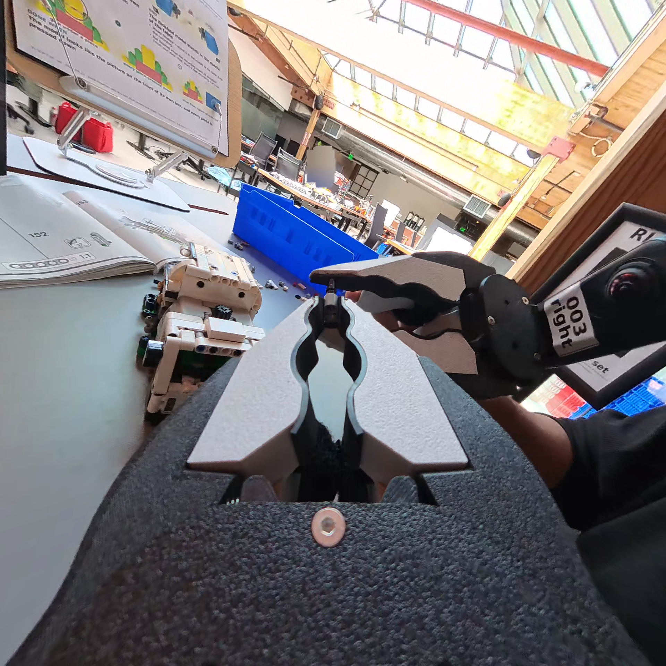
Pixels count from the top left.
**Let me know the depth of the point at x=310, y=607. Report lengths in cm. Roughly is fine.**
4 centimeters

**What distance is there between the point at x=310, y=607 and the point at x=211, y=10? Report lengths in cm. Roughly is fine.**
79 centimeters

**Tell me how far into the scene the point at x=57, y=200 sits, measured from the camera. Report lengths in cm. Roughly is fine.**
31 centimeters

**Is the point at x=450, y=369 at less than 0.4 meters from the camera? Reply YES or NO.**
YES

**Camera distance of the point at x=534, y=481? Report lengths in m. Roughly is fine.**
0.06 meters

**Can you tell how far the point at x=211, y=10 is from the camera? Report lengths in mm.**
498 millimeters

